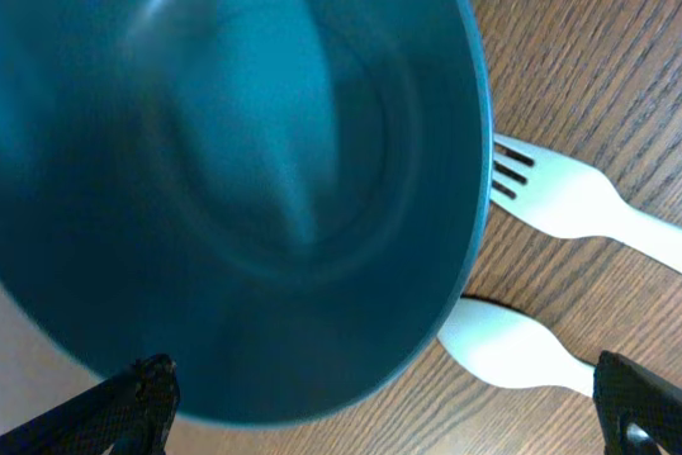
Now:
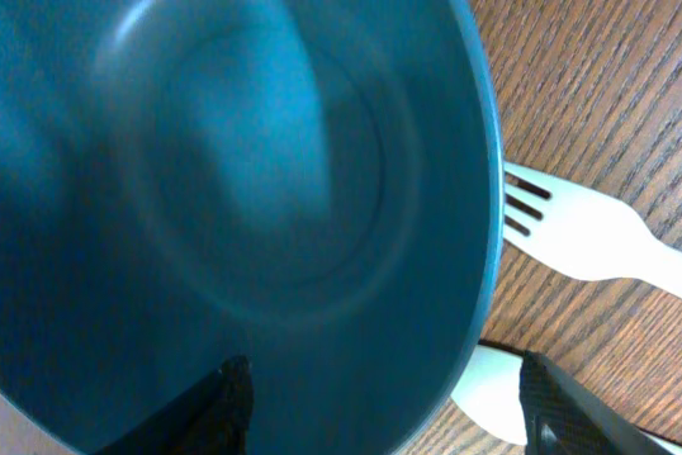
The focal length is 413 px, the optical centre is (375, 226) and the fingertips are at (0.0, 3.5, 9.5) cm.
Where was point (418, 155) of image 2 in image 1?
[419, 126]
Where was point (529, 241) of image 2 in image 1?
[515, 204]
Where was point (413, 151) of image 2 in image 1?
[414, 123]
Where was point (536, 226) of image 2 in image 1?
[522, 190]
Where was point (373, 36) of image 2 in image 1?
[379, 18]
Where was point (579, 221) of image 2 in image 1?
[560, 186]
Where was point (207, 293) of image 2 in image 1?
[223, 255]
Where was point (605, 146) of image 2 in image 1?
[582, 120]
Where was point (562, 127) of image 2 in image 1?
[545, 103]
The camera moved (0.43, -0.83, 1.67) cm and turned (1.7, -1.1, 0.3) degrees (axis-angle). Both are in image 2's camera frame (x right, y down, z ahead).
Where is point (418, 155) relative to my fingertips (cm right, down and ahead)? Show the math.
Match in image 1: (419, 126)
Lens distortion: small
With the camera's turn undone = (419, 126) rotated by (-1.7, 1.1, -0.3) degrees = (426, 138)
Shift in y = 138 - 155 = -17 px
Pixels from centre = 138 - 226 = -88 px
Depth = (focal length · move down - pixels from centre · move ahead) / shift = (413 · (-0.83) - (-88) · 1.67) / (-17) = (-342.79 - (-146.96)) / (-17) = -195.83 / (-17) = 11.5 cm
Right of the camera = (x - centre x) · depth / focal length = (418 - 375) · 11.5 / 413 = 1.2 cm
Down from the camera = (y - centre y) · depth / focal length = (155 - 226) · 11.5 / 413 = -2.0 cm
From the fingertips = (right, down, depth) - fingertips = (1.2, -2.0, 11.5) - (0.0, 3.5, 9.5) = (1.2, -5.5, 2.0) cm
Between the fingers? no
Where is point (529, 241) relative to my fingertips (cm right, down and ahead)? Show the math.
Match in image 1: (515, 204)
Lens distortion: small
With the camera's turn undone = (515, 204) rotated by (-1.7, 1.1, -0.3) degrees = (524, 215)
Shift in y = 215 - 241 = -26 px
Pixels from centre = 215 - 226 = -11 px
Depth = (focal length · move down - pixels from centre · move ahead) / shift = (413 · (-0.83) - (-11) · 1.67) / (-26) = (-342.79 - (-18.37)) / (-26) = -324.42 / (-26) = 12.5 cm
Right of the camera = (x - centre x) · depth / focal length = (529 - 375) · 12.5 / 413 = 4.7 cm
Down from the camera = (y - centre y) · depth / focal length = (241 - 226) · 12.5 / 413 = 0.5 cm
From the fingertips = (right, down, depth) - fingertips = (4.7, 0.5, 12.5) - (0.0, 3.5, 9.5) = (4.7, -3.0, 3.0) cm
Between the fingers? no
